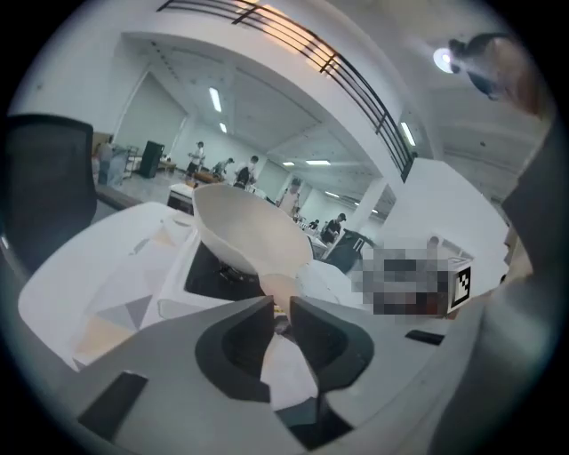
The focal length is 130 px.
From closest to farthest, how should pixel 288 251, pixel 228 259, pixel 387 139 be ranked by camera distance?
pixel 228 259, pixel 288 251, pixel 387 139

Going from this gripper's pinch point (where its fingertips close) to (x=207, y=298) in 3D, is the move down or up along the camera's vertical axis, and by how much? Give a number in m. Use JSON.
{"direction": "down", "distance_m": 0.057}

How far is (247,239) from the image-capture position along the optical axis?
0.384m

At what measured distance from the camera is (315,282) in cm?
59.1

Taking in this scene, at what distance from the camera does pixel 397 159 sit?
101.67 inches

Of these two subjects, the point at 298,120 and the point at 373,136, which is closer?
the point at 373,136

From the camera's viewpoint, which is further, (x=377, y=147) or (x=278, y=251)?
(x=377, y=147)

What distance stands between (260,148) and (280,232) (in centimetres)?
582.4

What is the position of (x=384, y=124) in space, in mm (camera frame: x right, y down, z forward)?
(2151, -2228, 2069)

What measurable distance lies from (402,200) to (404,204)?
13.7cm

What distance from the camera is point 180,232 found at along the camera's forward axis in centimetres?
38.9

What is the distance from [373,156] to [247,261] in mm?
2898

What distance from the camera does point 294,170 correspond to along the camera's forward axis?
4.963 m

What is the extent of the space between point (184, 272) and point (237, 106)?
443.8 cm

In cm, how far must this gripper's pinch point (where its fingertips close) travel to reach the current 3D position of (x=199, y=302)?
16.1

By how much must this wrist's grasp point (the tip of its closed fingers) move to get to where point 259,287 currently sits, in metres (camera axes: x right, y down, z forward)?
(-0.063, 0.076, 0.162)

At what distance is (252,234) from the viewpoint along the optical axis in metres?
0.402

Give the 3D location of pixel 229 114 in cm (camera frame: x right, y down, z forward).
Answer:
(-179.7, -371.8, 342.4)

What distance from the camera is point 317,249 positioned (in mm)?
2812

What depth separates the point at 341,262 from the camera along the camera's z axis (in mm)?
2038

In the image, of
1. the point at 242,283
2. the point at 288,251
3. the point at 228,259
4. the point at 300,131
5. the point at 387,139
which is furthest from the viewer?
the point at 300,131

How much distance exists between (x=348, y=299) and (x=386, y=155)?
2964 mm

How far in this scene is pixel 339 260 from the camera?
2068 millimetres

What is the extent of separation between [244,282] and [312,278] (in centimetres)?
43.2

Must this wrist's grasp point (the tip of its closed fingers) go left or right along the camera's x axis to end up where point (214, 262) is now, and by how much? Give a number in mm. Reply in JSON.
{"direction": "left", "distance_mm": 156}

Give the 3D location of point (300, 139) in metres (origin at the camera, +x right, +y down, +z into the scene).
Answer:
(0.420, -2.436, 3.317)
